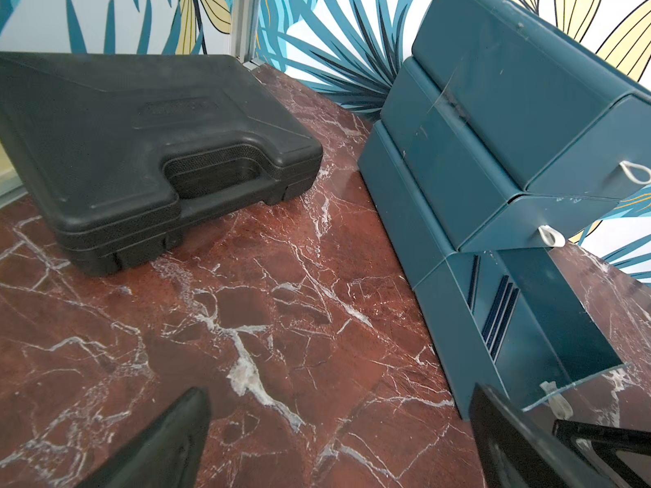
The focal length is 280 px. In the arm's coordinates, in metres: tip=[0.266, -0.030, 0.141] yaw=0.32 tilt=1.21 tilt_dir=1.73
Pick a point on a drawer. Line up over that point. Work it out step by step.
Drawer: at (563, 118)
Going straight down, the gripper lands at: (261, 443)
Gap right in the image ≈ 0.125 m
Gap up in the image ≈ 0.149 m
Image right, in the arm's axes = (cos(yaw), sin(yaw)) = (cos(0.32), sin(0.32)) = (0.949, 0.315)
Image up, in the arm's axes = (-sin(yaw), cos(yaw)) = (-0.315, 0.949)
Move = gap right × image right + gap up × image up = 0.125 × (0.949, 0.315) + 0.149 × (-0.315, 0.949) = (0.072, 0.181) m
Target = tip + move = (0.266, -0.030) + (0.072, 0.181) = (0.338, 0.151) m
Distance to move = √(0.072² + 0.181²) = 0.195 m
Lined up before the move (within 0.02 m)? 0.195 ≥ 0.02, so no
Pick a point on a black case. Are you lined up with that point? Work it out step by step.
Black case: at (145, 144)
Going straight down, the gripper lands at: (261, 443)
Gap right in the image ≈ -0.134 m
Gap up in the image ≈ 0.170 m
Image right, in the arm's axes = (cos(yaw), sin(yaw)) = (cos(0.32), sin(0.32)) = (0.949, 0.315)
Image up, in the arm's axes = (-sin(yaw), cos(yaw)) = (-0.315, 0.949)
Move = gap right × image right + gap up × image up = -0.134 × (0.949, 0.315) + 0.170 × (-0.315, 0.949) = (-0.181, 0.119) m
Target = tip + move = (0.266, -0.030) + (-0.181, 0.119) = (0.085, 0.089) m
Distance to move = √((-0.181)² + 0.119²) = 0.217 m
Lined up (within 0.02 m)? 0.217 ≥ 0.02, so no
